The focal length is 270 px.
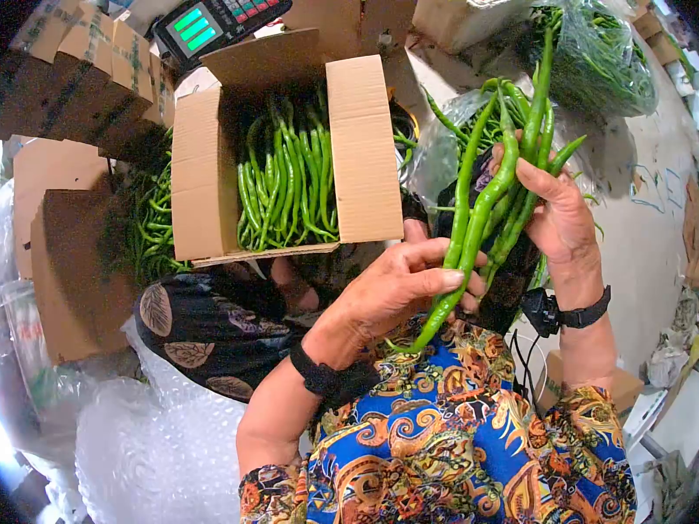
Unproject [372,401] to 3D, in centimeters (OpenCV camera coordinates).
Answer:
(2.6, 16.2, 28.1)

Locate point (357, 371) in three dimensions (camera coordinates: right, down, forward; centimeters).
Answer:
(1.0, 13.7, 31.8)

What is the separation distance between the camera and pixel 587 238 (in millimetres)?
168

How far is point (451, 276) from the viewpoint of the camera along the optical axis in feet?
0.723

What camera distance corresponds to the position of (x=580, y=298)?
7.79 inches

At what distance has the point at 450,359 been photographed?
303 millimetres

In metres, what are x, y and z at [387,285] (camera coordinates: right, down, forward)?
(0.033, 0.020, 0.230)

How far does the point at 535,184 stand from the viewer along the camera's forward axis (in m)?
0.174

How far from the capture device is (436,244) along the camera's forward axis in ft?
0.785

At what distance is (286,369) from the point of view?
0.855 ft

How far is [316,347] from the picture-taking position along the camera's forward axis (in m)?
0.254

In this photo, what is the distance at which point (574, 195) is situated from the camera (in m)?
0.158

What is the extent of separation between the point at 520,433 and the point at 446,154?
511mm
